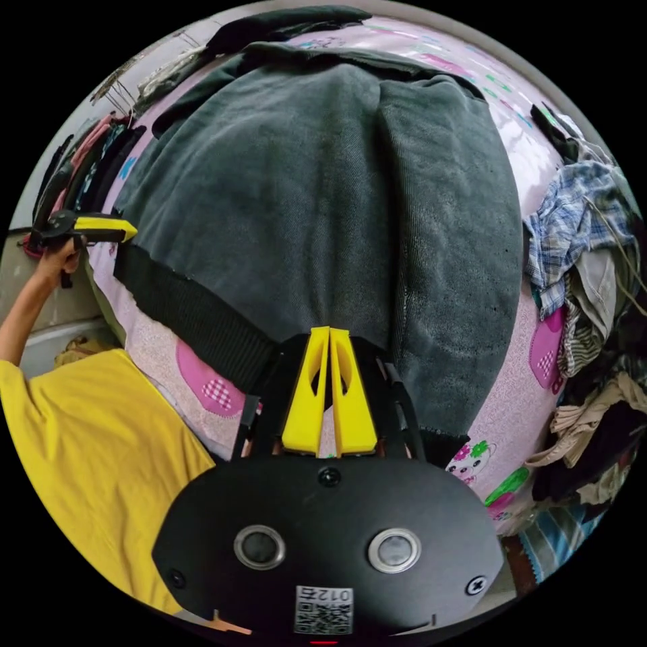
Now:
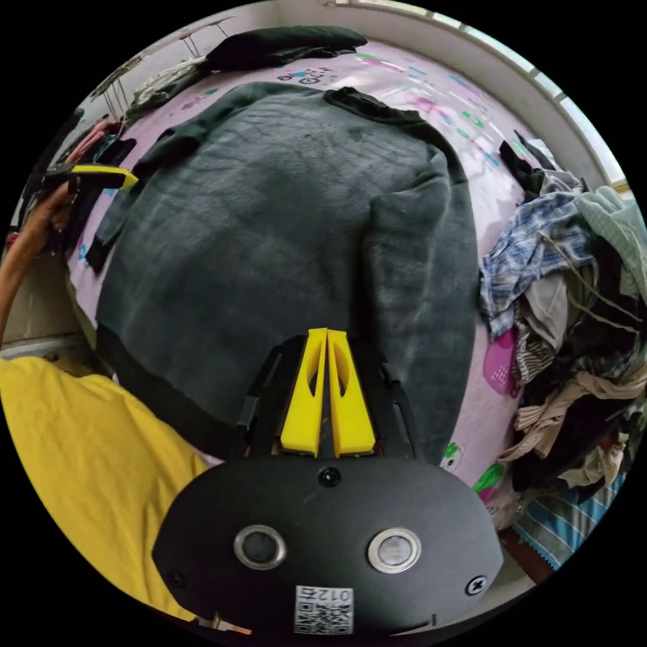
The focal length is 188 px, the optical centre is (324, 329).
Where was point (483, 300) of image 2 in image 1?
[533, 266]
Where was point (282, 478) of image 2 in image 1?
on the gripper
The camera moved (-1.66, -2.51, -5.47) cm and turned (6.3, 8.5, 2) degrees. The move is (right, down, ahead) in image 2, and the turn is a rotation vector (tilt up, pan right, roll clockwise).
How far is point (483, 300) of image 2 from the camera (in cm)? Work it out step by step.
In image 1: (533, 266)
Lens distortion: too large to triangulate
Estimated depth ≈ 24.2 cm
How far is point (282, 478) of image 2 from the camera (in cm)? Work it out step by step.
In image 1: it moves with the camera, so can't triangulate
Estimated depth ≈ 4.3 cm
